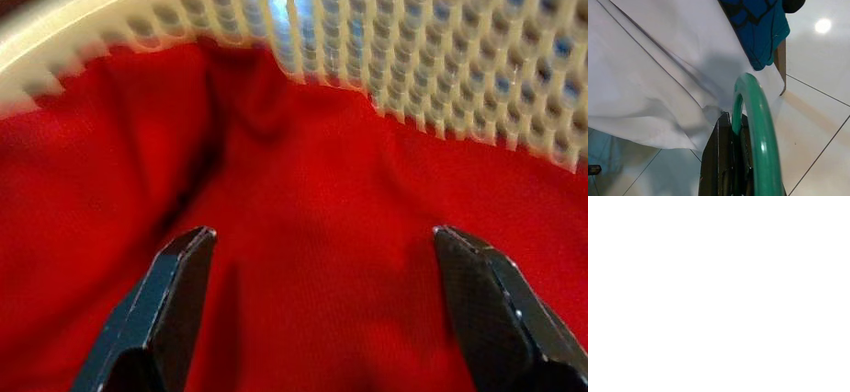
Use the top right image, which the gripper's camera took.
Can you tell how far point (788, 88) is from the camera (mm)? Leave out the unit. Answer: 742
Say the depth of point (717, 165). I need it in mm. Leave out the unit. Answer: 66
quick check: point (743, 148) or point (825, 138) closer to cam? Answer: point (743, 148)
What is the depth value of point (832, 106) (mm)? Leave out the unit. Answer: 643
